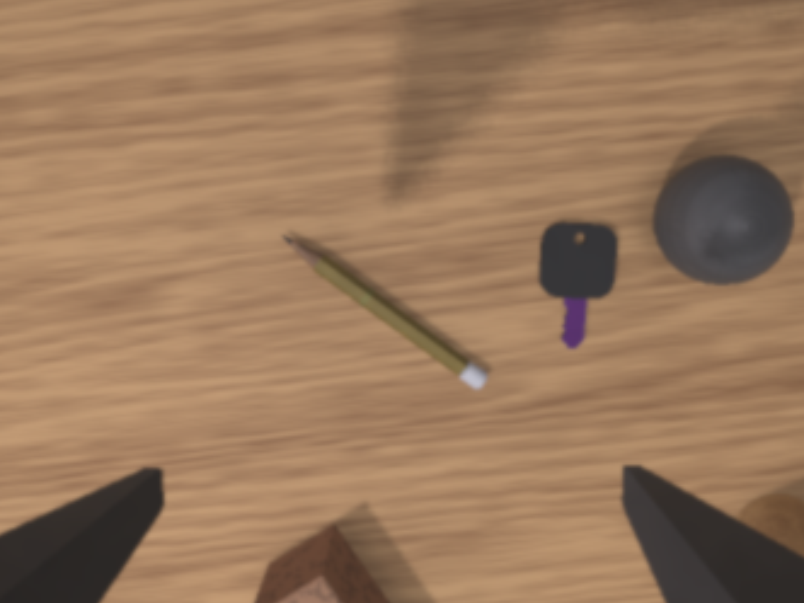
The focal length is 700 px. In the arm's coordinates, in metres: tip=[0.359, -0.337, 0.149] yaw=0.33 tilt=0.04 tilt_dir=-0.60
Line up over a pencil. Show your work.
Pencil: pixel (391, 316)
Spot straight below the gripper: (405, 336)
Error right in the picture ≈ -0.006 m
Error up in the picture ≈ 0.008 m
Picture right, in the arm's axes = (cos(yaw), sin(yaw)) = (cos(0.33), sin(0.33)) = (0.946, 0.324)
Picture up, in the arm's axes = (-sin(yaw), cos(yaw)) = (-0.324, 0.946)
Move = error right × picture right + error up × picture up = -0.006 × (0.946, 0.324) + 0.008 × (-0.324, 0.946) = (-0.008, 0.006) m
New position = tip + move = (0.359, -0.337) + (-0.008, 0.006) = (0.351, -0.331) m
Length of the move = √((-0.008)² + 0.006²) = 0.010 m
Lined up already (within 0.02 m)? 0.010 < 0.02, so yes
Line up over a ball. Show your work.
Ball: pixel (722, 219)
Spot straight below the gripper: (405, 336)
Error right in the picture ≈ 0.096 m
Error up in the picture ≈ 0.044 m
Picture right, in the arm's axes = (cos(yaw), sin(yaw)) = (cos(0.33), sin(0.33)) = (0.946, 0.324)
Picture up, in the arm's axes = (-sin(yaw), cos(yaw)) = (-0.324, 0.946)
Move = error right × picture right + error up × picture up = 0.096 × (0.946, 0.324) + 0.044 × (-0.324, 0.946) = (0.077, 0.073) m
New position = tip + move = (0.359, -0.337) + (0.077, 0.073) = (0.436, -0.264) m
Length of the move = √(0.077² + 0.073²) = 0.106 m
Lined up already (within 0.02 m)? 0.106 ≥ 0.02, so no
